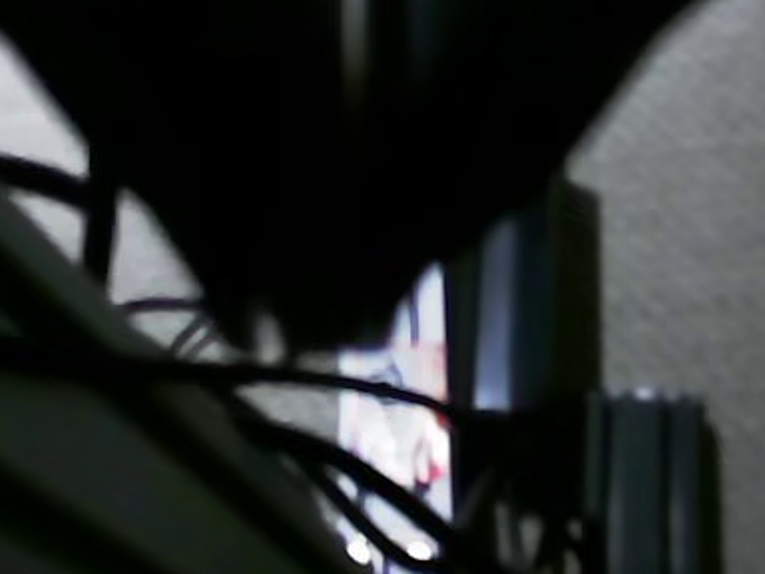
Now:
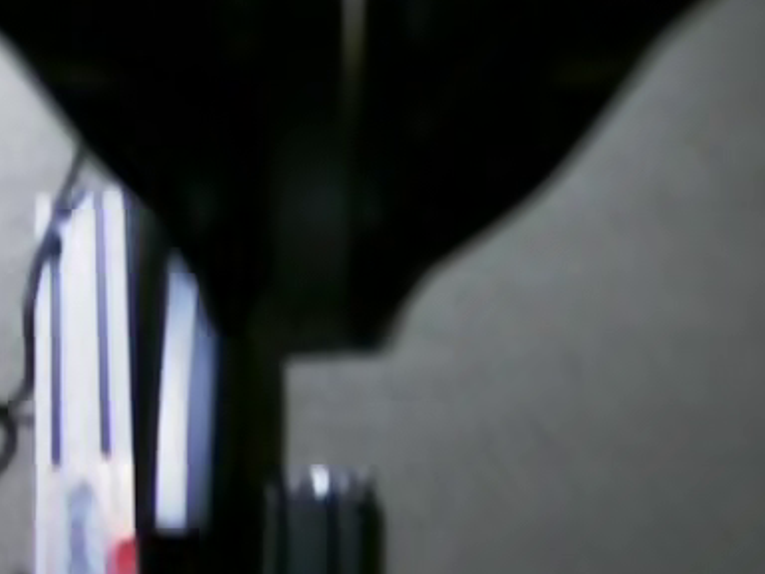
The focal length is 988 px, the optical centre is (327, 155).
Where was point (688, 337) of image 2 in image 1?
out of view
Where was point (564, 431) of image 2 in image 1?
out of view
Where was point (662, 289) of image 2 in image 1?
out of view
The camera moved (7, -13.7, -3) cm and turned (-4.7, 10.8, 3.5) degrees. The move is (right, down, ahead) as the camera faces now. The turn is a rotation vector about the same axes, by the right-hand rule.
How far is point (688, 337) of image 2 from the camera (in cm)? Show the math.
Same point in image 1: out of view, so can't triangulate
Estimated depth ≈ 69.1 cm
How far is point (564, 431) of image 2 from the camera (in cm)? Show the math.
Same point in image 1: out of view, so can't triangulate
Estimated depth ≈ 67.3 cm
